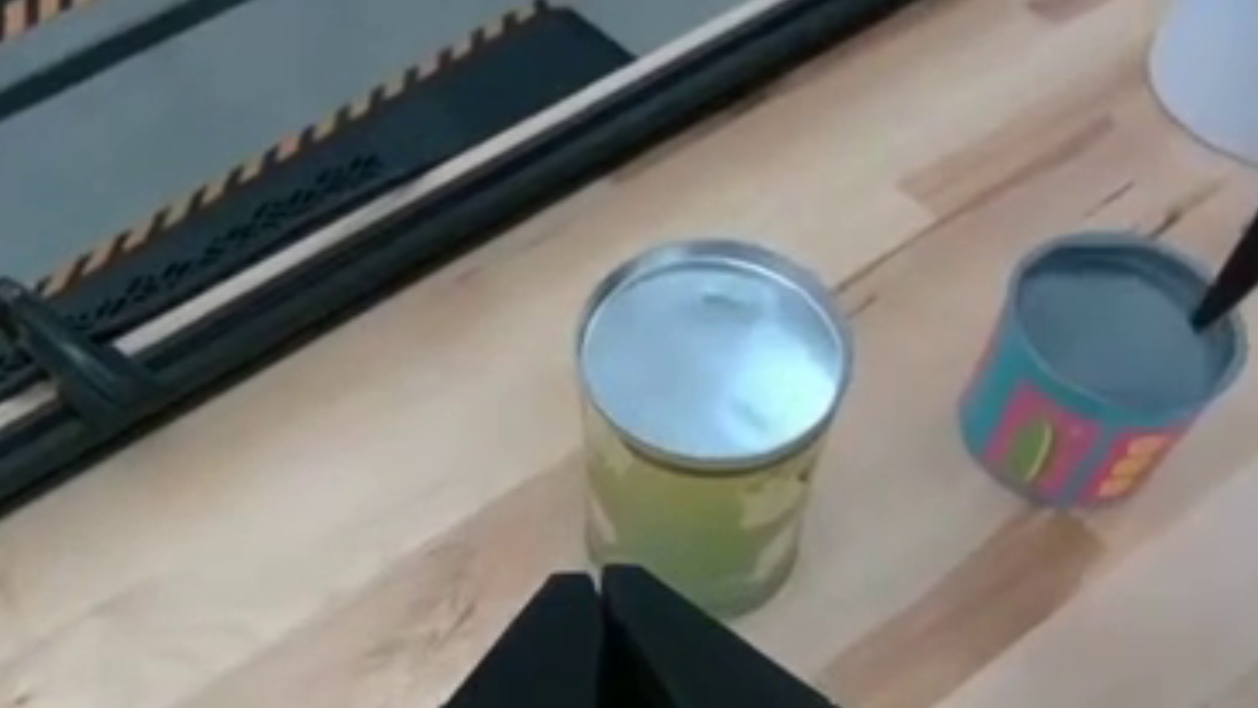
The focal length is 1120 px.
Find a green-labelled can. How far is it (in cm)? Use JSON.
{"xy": [709, 331], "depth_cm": 28.0}
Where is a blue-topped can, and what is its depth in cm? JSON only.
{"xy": [1101, 376], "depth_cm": 31.9}
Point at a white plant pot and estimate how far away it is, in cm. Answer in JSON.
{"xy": [1221, 84], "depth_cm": 41.0}
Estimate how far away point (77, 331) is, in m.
0.385
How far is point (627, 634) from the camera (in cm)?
8.8
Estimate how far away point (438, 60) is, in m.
1.785
